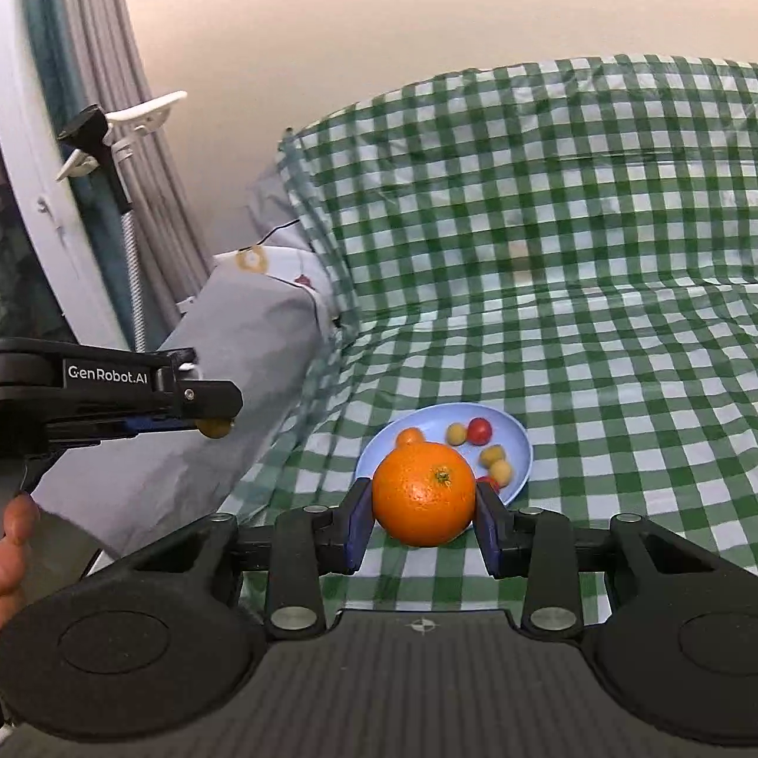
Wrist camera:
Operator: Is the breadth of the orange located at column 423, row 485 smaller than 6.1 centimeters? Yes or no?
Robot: yes
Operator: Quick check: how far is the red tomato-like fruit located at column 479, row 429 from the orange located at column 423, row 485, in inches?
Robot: 15.3 inches
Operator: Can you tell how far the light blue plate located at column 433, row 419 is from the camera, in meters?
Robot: 0.553 meters
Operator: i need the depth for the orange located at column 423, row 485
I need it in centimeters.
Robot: 12.4 centimeters
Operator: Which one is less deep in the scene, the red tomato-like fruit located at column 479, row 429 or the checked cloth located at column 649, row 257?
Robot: the red tomato-like fruit
